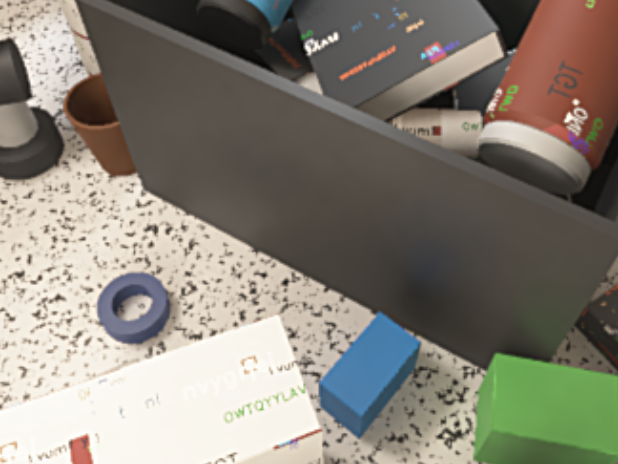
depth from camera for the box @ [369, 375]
~49.2 centimeters
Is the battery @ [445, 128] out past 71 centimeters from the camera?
no
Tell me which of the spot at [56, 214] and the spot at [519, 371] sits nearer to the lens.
the spot at [519, 371]
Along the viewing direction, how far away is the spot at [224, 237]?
~61.8 centimeters
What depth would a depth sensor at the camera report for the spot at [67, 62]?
~74.5 centimeters
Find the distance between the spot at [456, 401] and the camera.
~53.2 centimeters
